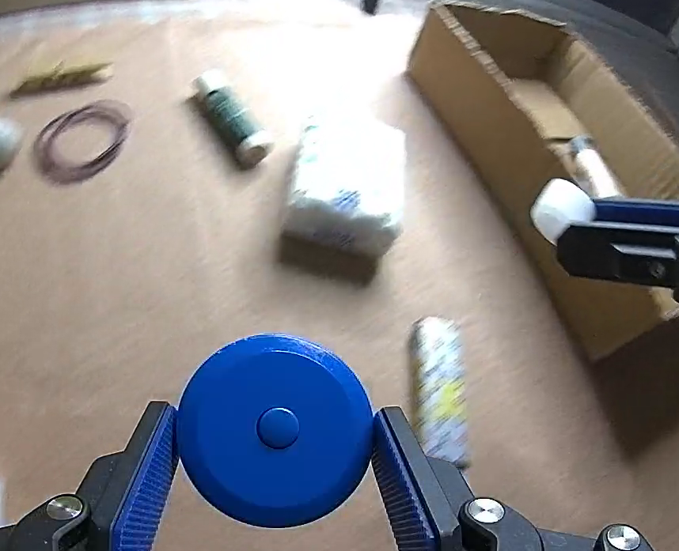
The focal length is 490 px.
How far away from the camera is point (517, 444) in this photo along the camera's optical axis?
0.697ft

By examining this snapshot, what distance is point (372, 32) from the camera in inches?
14.69

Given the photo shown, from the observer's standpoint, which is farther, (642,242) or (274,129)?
(274,129)

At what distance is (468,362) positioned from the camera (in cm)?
22.9

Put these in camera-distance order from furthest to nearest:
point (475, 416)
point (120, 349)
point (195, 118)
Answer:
point (195, 118) → point (475, 416) → point (120, 349)

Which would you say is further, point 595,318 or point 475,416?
point 595,318

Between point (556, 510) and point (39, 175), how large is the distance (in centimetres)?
31.1

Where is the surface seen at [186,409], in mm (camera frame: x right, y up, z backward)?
(-36, -32, -109)

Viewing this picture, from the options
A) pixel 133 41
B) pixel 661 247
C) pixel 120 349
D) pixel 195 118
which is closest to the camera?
pixel 661 247

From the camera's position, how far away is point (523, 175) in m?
0.268

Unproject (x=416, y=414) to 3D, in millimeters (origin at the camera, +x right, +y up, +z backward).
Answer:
(35, -61, -207)

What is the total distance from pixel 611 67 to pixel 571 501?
0.582 meters

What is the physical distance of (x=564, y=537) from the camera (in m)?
0.075

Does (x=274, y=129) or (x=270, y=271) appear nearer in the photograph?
(x=270, y=271)

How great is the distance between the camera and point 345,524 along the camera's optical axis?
0.173 meters

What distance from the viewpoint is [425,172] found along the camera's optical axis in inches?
11.49

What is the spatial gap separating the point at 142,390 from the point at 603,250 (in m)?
0.177

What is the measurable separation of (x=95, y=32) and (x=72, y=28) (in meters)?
0.023

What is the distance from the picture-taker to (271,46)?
32.3cm

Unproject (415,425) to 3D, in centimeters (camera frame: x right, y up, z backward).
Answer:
(3.4, -6.5, -20.3)

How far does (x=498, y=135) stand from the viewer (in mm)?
279

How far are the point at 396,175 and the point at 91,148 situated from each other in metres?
0.164

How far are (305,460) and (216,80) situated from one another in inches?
9.20
